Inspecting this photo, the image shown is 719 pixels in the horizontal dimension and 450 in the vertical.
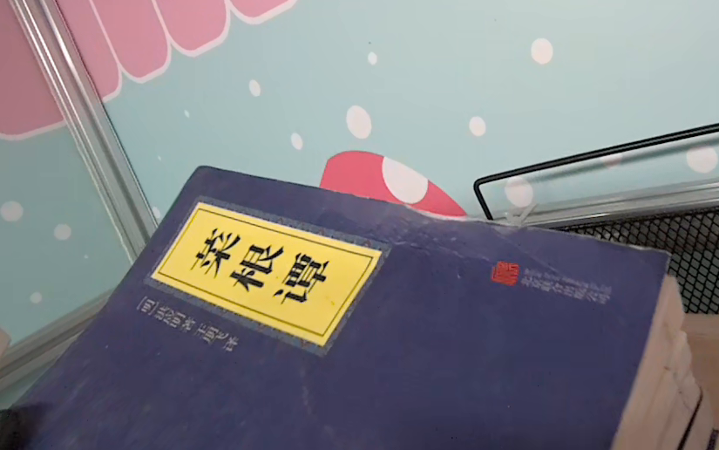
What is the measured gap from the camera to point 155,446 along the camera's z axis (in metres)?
0.173

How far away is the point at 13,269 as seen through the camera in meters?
0.708

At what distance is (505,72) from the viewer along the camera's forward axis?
0.395m

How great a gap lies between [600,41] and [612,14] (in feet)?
0.056

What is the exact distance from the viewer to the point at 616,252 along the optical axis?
0.143 metres

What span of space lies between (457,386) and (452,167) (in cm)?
33.2

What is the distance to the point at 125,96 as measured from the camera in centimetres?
71.5

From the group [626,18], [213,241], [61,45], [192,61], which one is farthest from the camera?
[61,45]

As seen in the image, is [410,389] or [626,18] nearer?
[410,389]

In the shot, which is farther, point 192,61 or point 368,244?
point 192,61

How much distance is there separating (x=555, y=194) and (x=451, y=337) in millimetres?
280

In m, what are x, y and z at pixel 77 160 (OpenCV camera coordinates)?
(-0.330, -0.077, 0.754)

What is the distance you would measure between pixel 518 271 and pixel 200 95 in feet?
1.761

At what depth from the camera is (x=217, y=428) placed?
167 mm

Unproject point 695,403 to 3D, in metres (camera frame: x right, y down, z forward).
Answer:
(0.086, 0.042, 0.142)

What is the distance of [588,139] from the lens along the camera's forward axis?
1.227 ft

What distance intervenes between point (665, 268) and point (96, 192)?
74.3cm

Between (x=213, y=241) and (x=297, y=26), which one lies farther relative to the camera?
(x=297, y=26)

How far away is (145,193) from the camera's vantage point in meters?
0.771

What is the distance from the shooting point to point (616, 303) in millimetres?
135

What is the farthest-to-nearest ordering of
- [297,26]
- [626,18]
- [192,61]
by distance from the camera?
[192,61]
[297,26]
[626,18]

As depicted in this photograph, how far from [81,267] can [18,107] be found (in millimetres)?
184

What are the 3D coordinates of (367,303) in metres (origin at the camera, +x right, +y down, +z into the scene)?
(0.003, 0.020, 0.173)
